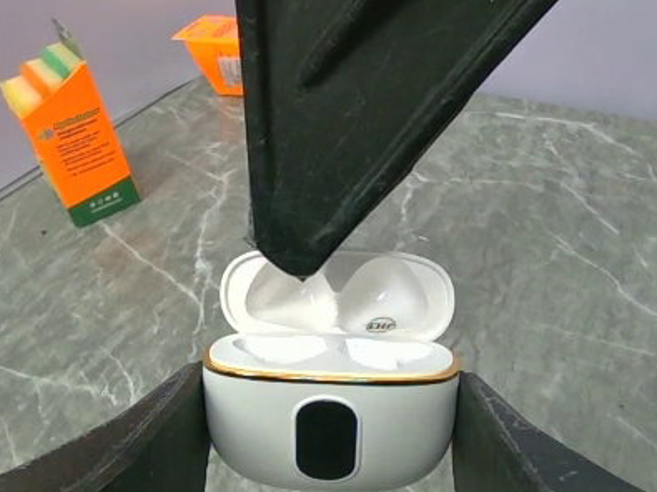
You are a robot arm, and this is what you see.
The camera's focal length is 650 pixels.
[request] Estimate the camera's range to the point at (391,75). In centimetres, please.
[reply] 11.8 centimetres
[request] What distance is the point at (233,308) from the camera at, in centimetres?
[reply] 14.6 centimetres
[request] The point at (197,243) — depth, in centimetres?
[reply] 58.3 centimetres
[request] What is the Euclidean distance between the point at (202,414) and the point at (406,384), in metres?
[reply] 0.042 metres
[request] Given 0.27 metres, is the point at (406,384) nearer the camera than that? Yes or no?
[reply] yes
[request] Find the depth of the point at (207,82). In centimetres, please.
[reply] 85.4 centimetres
